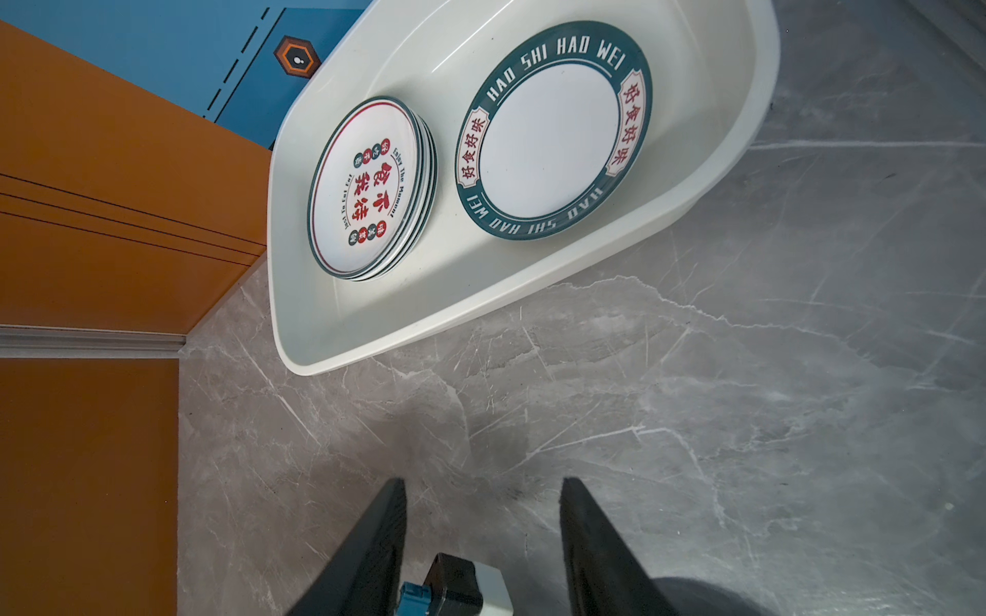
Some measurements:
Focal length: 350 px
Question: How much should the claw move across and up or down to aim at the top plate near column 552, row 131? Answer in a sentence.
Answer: Depth aside, aligning with the top plate near column 552, row 131 needs a move of 2.6 in right and 2.9 in up.

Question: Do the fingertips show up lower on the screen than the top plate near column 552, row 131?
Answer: Yes.

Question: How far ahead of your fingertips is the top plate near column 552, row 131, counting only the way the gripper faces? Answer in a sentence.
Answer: Projected onto the approach axis, the distance from the fingertips to the top plate near column 552, row 131 comes to 10.6 in.

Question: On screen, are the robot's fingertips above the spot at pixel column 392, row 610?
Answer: Yes.

